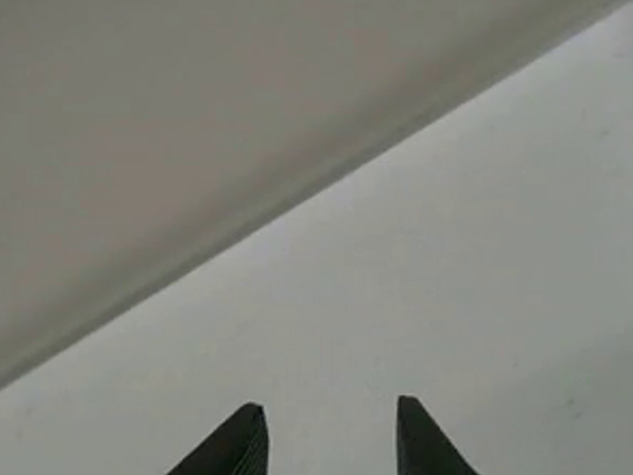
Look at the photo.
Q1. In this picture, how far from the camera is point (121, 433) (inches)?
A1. 24.6 in.

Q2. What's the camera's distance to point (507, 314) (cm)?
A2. 46.1 cm.

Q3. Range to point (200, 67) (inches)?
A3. 22.2 in.

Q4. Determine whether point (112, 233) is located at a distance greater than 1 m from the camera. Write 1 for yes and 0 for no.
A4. 0

